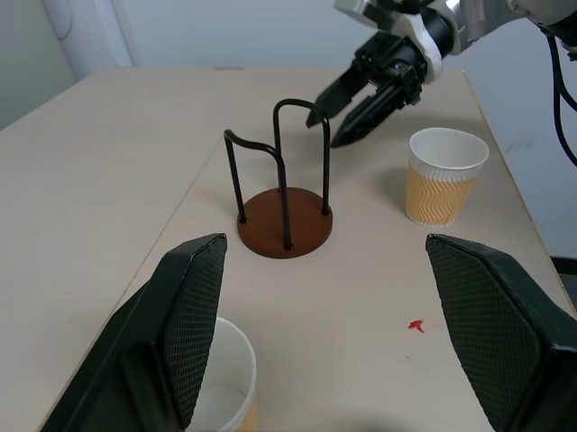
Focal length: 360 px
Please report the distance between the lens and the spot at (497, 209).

38.3 centimetres

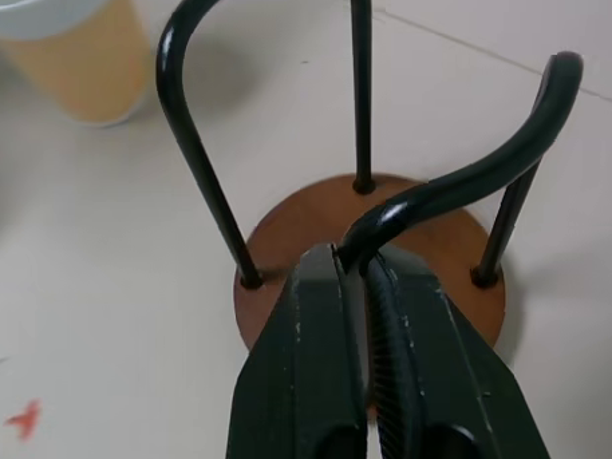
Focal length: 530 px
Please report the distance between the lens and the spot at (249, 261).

19.5 centimetres

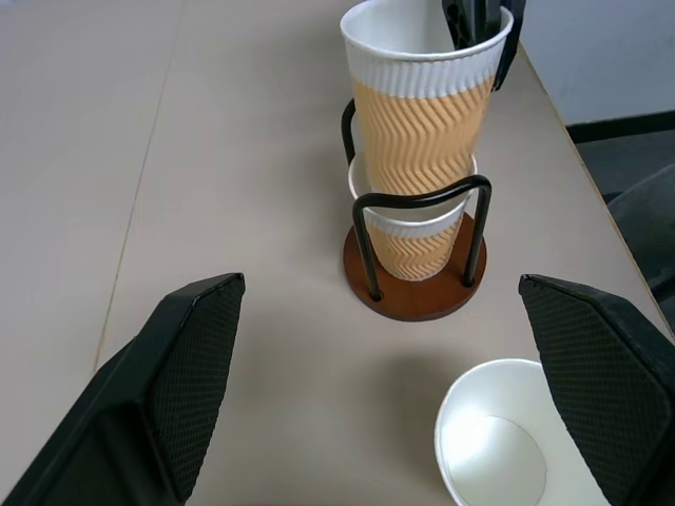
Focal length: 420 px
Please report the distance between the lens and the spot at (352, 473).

24.9 centimetres

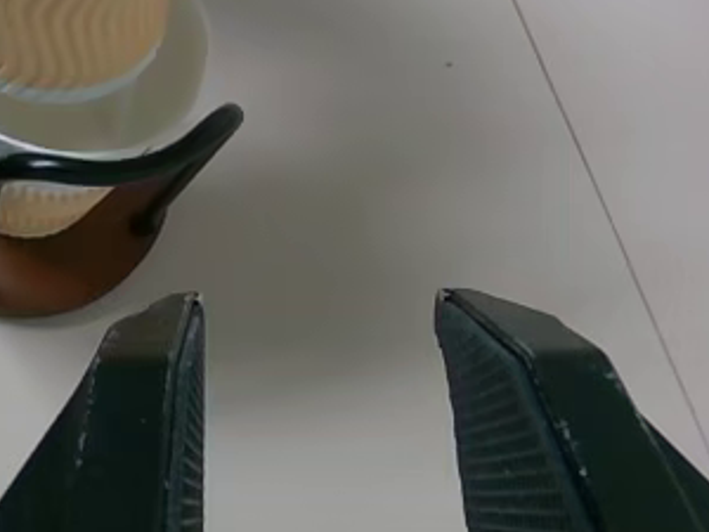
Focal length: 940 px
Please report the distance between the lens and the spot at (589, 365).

8.0 centimetres

